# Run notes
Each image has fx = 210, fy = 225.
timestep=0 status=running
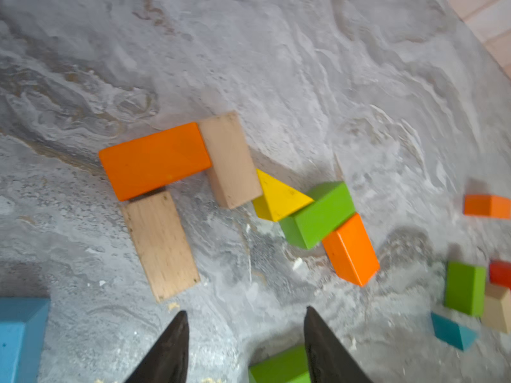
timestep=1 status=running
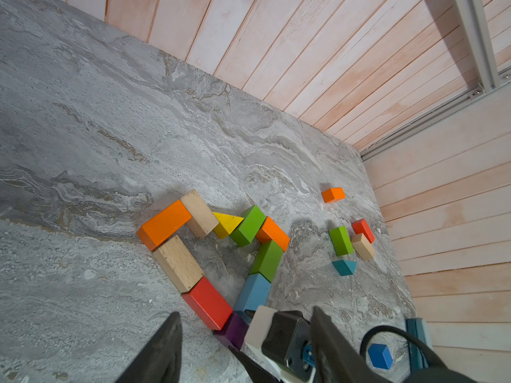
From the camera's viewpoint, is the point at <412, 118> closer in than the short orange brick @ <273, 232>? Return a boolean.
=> false
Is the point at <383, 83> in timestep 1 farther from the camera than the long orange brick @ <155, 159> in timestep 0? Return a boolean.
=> true
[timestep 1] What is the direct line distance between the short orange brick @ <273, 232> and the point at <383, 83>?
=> ~515 mm
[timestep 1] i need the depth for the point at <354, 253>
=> ~555 mm
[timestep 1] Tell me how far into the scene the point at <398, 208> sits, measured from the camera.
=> ~791 mm
